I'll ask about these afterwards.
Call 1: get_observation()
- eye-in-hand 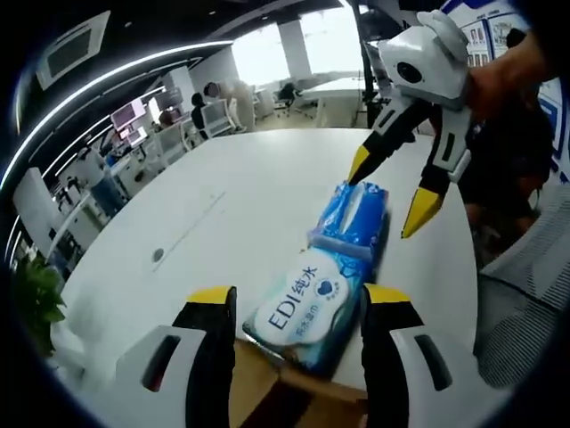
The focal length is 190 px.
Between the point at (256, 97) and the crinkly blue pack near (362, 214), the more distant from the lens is the point at (256, 97).
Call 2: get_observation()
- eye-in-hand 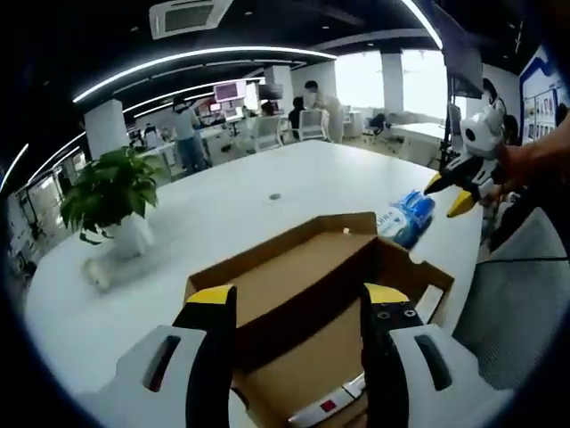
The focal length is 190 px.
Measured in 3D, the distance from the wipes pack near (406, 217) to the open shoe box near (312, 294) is 0.27 m.
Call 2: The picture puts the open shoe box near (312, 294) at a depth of 0.23 m.
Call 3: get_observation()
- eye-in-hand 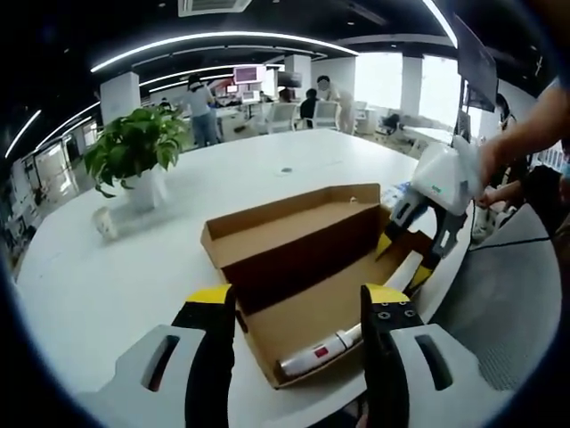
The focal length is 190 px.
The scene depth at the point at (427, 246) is 0.25 m.
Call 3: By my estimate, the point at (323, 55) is 5.12 m from the camera.
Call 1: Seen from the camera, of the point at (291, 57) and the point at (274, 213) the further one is the point at (291, 57).
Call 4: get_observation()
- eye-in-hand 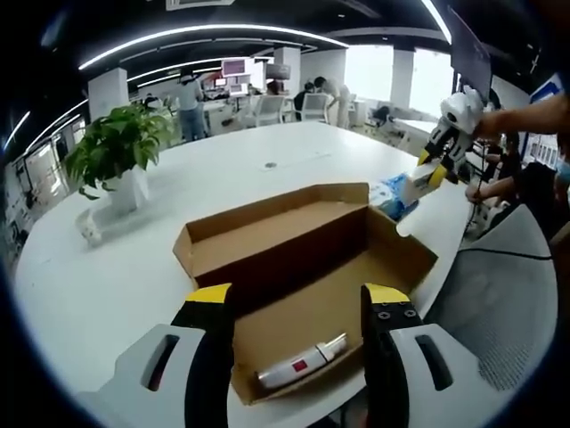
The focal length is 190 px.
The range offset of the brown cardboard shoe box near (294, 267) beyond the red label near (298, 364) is 0.11 m.
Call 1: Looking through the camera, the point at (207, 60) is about 4.37 m away.
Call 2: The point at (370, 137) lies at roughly 4.40 m from the camera.
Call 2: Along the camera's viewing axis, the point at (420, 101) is 3.40 m out.
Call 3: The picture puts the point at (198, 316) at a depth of 0.07 m.
